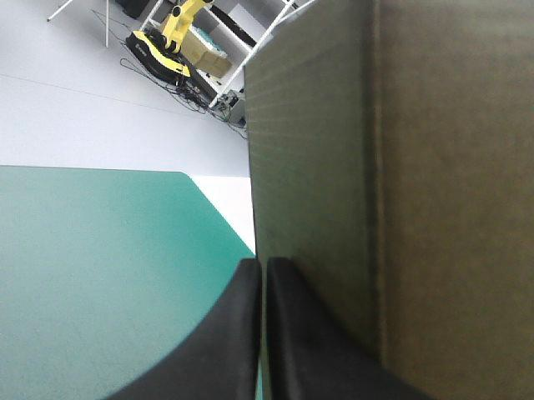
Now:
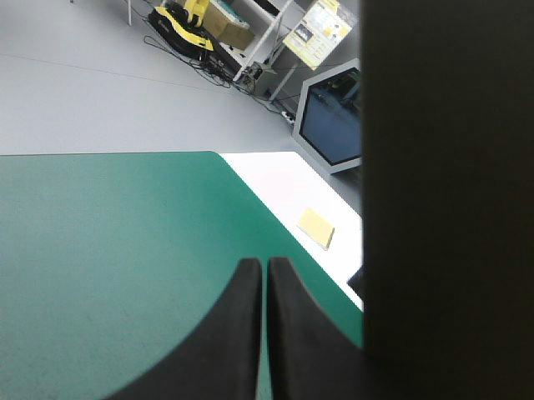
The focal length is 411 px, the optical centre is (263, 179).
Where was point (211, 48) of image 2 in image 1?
[188, 74]
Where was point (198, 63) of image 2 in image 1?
[175, 88]
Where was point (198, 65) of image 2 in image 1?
[174, 90]
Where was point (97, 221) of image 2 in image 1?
[54, 234]
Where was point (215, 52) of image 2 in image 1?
[192, 79]
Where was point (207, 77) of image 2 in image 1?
[182, 102]
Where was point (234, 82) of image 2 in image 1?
[209, 108]
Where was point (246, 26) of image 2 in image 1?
[224, 55]
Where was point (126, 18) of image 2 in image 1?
[103, 40]
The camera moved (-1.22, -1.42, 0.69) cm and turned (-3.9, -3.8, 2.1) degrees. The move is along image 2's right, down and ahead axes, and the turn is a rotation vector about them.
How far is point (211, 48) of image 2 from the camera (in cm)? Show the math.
Match in image 1: (188, 74)
Lens distortion: small
With the camera's turn undone = (188, 74) rotated by (3.9, 3.8, -2.1) degrees = (210, 47)
Parallax in x = 210 - 211 = -1 px, too small to triangulate
Estimated depth ≈ 438.8 cm
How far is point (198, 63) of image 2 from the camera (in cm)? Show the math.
Match in image 1: (175, 88)
Lens distortion: small
With the camera's turn undone = (175, 88) rotated by (3.9, 3.8, -2.1) degrees = (198, 62)
Parallax in y = 62 - 63 = -1 px, too small to triangulate
Estimated depth ≈ 419.5 cm
